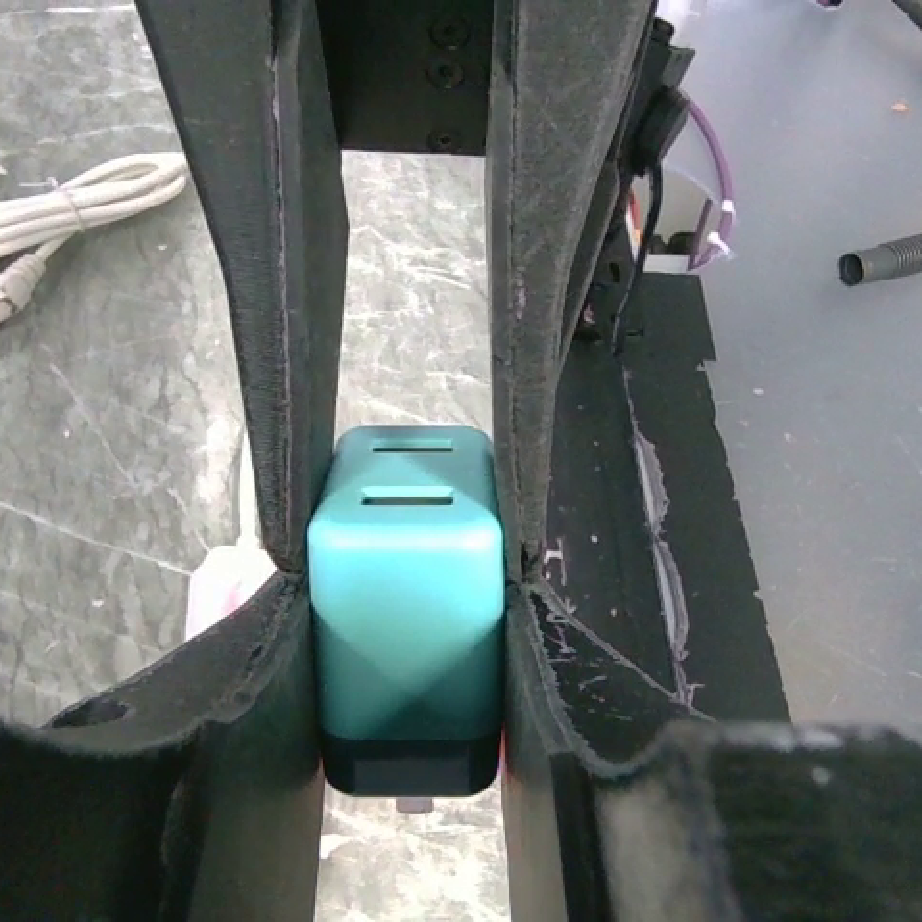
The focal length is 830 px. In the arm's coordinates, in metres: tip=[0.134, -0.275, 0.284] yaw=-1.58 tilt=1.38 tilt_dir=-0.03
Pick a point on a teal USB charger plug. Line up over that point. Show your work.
Teal USB charger plug: at (406, 536)
Where the gripper would land: (423, 563)
Gap right in the image ~ -0.004 m
Gap up in the image ~ -0.013 m, after correcting for the viewing angle (in raw pixels, the point is above the landing spot)
Image right, in the arm's axes = (cos(yaw), sin(yaw)) = (cos(-1.58), sin(-1.58)) = (-0.009, -1.000)
Image up, in the arm's axes = (-sin(yaw), cos(yaw)) = (1.000, -0.009)
Move = gap right * image right + gap up * image up = -0.004 * (-0.009, -1.000) + (-0.013) * (1.000, -0.009) = (-0.013, 0.004) m
Goal = tip + move = (0.134, -0.275) + (-0.013, 0.004) = (0.121, -0.271) m
Length of the move = sqrt((-0.013)**2 + 0.004**2) = 0.014 m
Already lined up (within 0.02 m)? 0.014 < 0.02, so yes
